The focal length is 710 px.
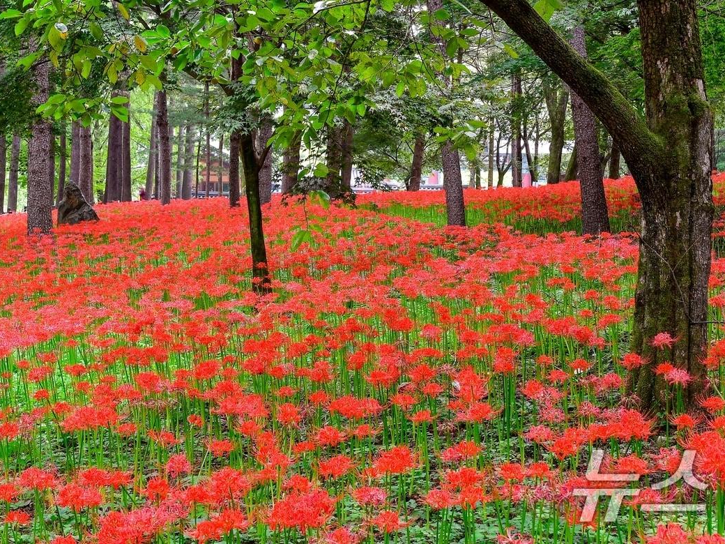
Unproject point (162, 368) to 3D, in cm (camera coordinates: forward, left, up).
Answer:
(674, 189, -91)

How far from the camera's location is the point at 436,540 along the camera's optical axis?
3377mm

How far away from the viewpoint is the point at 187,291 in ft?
28.3

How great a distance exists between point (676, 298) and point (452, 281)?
3.11 m

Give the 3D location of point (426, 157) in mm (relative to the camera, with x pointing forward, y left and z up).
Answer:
(33659, -3042, 5409)

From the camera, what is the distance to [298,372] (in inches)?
202

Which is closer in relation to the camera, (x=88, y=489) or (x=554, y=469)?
(x=88, y=489)

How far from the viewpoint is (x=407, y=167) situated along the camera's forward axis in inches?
1649

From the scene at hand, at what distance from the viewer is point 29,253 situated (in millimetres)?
14806

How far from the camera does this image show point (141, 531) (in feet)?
9.39

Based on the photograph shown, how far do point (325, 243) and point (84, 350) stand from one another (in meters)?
6.56

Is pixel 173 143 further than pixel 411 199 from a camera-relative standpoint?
Yes

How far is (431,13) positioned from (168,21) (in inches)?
206

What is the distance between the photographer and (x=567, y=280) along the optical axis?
6.79 meters

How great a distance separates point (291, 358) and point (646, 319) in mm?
2767

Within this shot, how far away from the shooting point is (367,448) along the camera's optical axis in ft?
16.2

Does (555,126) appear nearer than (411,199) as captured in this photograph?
No

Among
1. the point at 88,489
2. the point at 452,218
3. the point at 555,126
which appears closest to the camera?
the point at 88,489

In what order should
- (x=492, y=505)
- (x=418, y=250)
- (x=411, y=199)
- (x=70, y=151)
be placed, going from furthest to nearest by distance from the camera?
(x=70, y=151) → (x=411, y=199) → (x=418, y=250) → (x=492, y=505)

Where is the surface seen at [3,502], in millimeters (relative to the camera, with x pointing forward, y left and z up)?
(4545, 2286, -1468)

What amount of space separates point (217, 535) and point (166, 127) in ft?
77.5

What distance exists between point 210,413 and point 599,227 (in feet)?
32.2

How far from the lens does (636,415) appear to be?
3433mm
